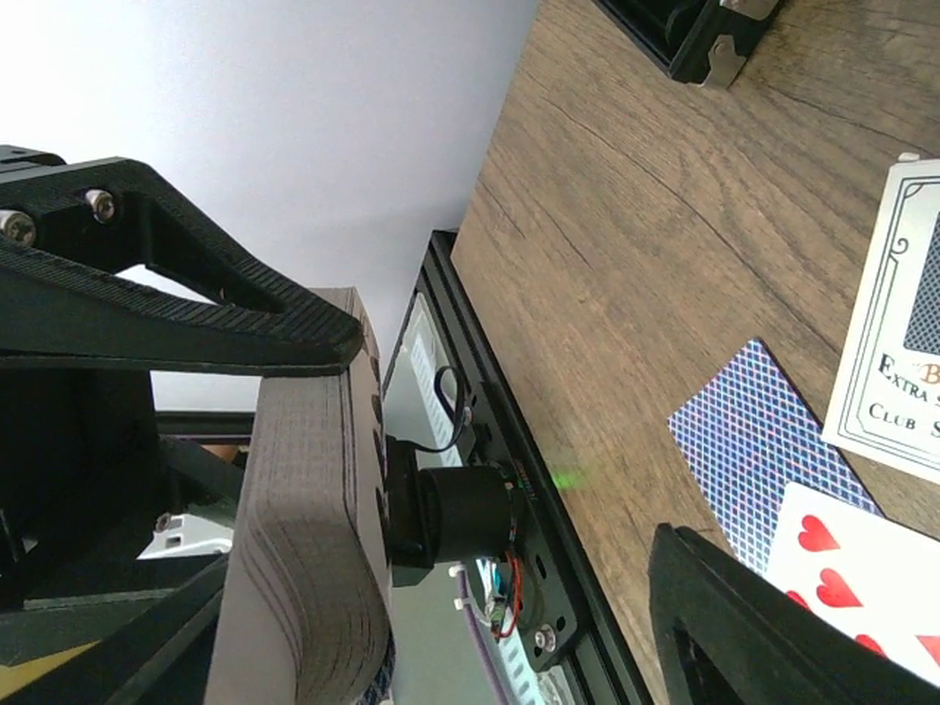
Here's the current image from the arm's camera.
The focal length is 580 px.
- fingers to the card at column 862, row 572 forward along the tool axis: 7.1 centimeters
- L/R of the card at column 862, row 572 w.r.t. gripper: right
